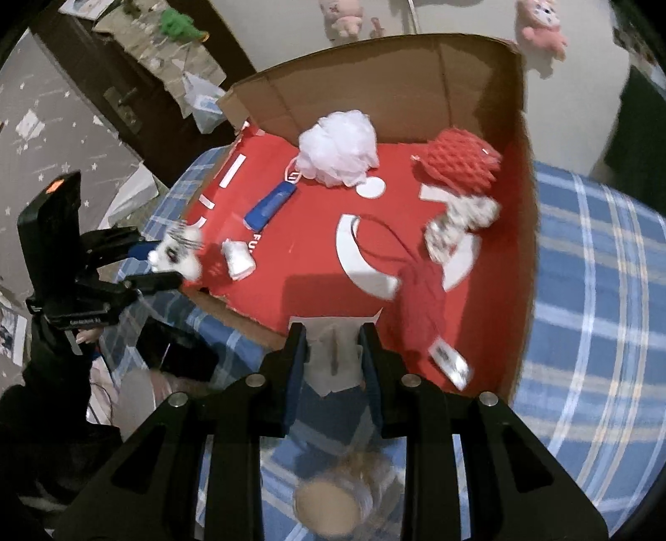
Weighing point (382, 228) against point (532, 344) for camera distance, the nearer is point (532, 344).
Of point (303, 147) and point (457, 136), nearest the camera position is point (457, 136).
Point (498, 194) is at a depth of 0.192 m.
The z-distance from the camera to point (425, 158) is 0.217 m.
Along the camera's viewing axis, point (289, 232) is 0.280 m out.
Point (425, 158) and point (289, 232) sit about 0.163 m from each other.
